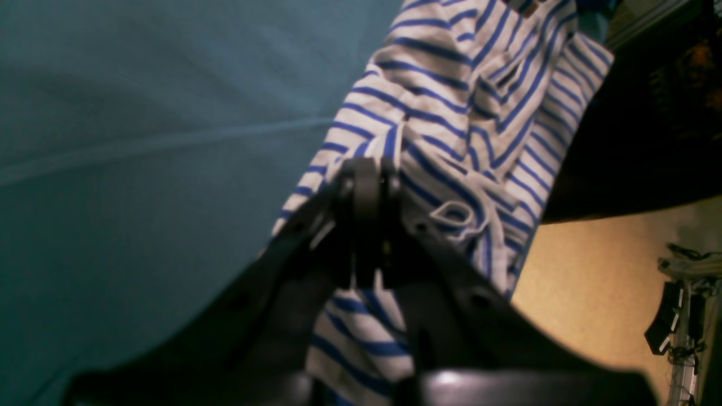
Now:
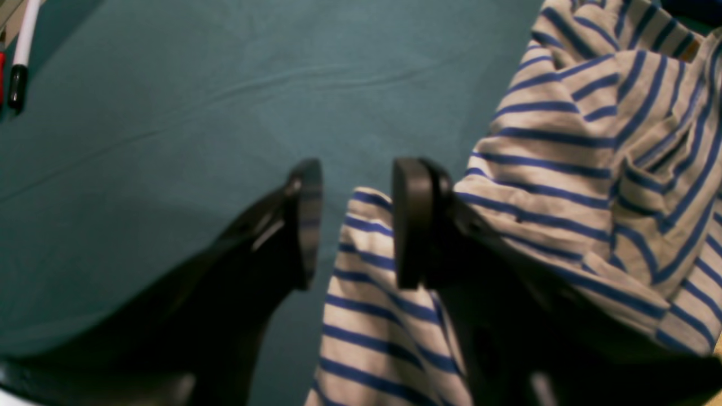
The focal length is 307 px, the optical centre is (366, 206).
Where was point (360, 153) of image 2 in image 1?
[261, 41]
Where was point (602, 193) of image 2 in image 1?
[463, 102]
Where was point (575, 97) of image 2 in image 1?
[449, 22]
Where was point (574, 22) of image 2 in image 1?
out of view
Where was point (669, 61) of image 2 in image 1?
[511, 12]
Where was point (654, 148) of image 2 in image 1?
[495, 72]
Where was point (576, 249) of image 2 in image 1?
[446, 139]
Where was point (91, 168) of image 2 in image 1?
out of view
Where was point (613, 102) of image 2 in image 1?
[473, 31]
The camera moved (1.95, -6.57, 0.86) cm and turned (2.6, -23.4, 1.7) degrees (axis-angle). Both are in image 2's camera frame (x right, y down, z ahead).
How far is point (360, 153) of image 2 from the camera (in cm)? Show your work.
In image 1: (261, 41)
Lens distortion: small
With the camera's turn undone = (261, 41) rotated by (-2.6, 23.4, -1.7) degrees = (387, 68)
Parallax in y = 68 - 153 = -85 px
Pixels from centre = 68 - 206 = -138 px
Depth = (focal length * move down - pixels from centre * move ahead) / parallax = (307 * (-6.57) - (-138) * 0.86) / (-85) = (-2016.99 - (-118.68)) / (-85) = -1898.31 / (-85) = 22.3 cm
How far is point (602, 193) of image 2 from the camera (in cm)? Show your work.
In image 1: (463, 102)
Lens distortion: small
With the camera's turn undone = (463, 102) rotated by (-2.6, 23.4, -1.7) degrees = (625, 87)
Parallax in y = 87 - 193 = -106 px
Pixels from centre = 87 - 206 = -119 px
Depth = (focal length * move down - pixels from centre * move ahead) / parallax = (307 * (-6.57) - (-119) * 0.86) / (-106) = (-2016.99 - (-102.34)) / (-106) = -1914.65 / (-106) = 18.1 cm
